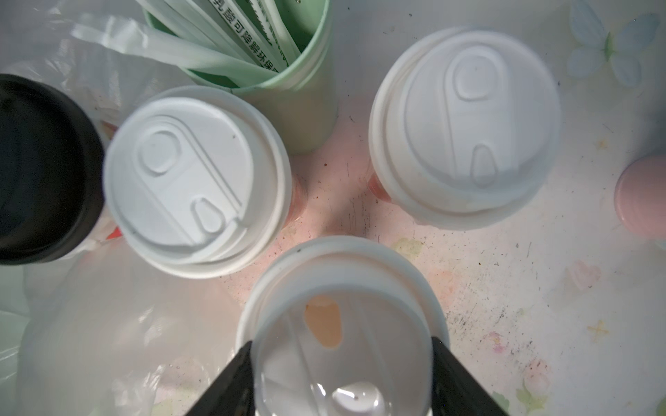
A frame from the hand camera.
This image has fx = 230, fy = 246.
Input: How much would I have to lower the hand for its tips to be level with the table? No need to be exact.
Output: 0.20 metres
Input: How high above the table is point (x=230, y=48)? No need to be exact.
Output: 0.12 metres
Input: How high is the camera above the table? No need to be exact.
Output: 0.29 metres
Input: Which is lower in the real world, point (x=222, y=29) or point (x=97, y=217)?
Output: point (x=222, y=29)
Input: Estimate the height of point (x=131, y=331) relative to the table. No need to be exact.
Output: 0.00 metres
